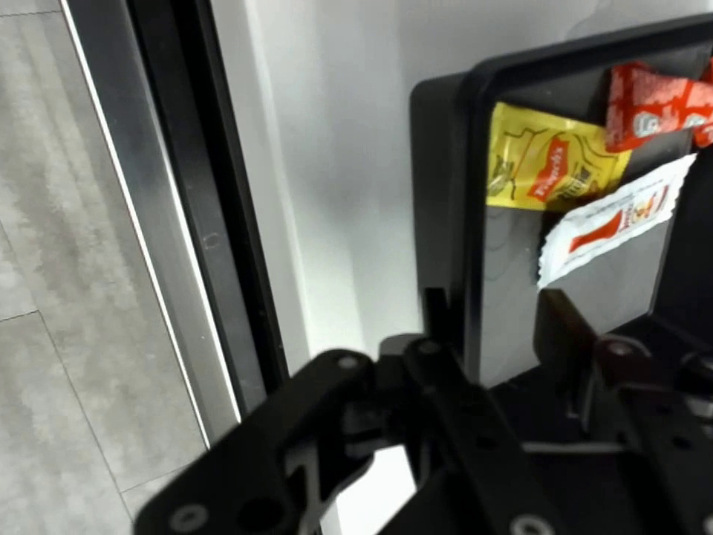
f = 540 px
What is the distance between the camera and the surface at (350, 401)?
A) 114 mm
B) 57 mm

A)

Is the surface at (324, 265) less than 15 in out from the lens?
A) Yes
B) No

A)

